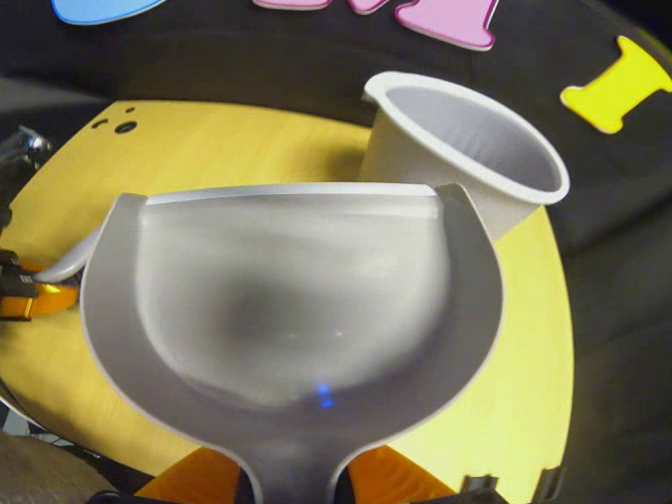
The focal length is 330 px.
Determine whether the empty grey dustpan at (289,300) or the surface at (400,87) is closer to the camera.
the empty grey dustpan at (289,300)
Determine the distance from the white ribbed bin at (464,162) to the empty grey dustpan at (289,300).
about 175 millimeters
distance camera the desktop at (528,400)
about 352 millimeters
At what distance from the camera does the white ribbed bin at (464,162) appear?
about 223 millimeters
Find the distance between the surface at (470,426) and the surface at (544,330).
about 219 millimeters
